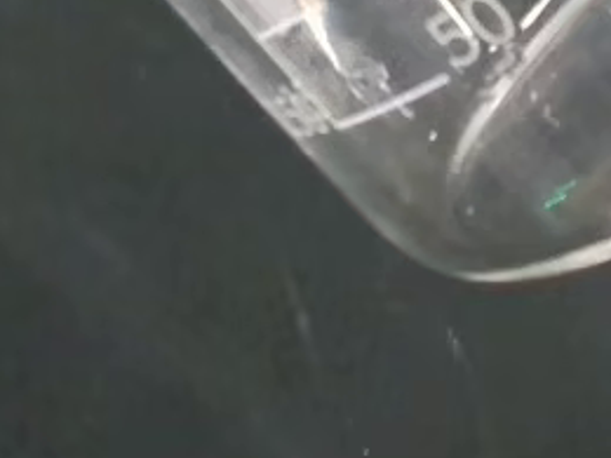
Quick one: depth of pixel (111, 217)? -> Close to 26.1 centimeters.
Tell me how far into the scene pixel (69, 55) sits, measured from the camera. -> 25.8 centimeters or so.
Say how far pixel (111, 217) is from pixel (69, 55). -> Around 3.0 centimeters.
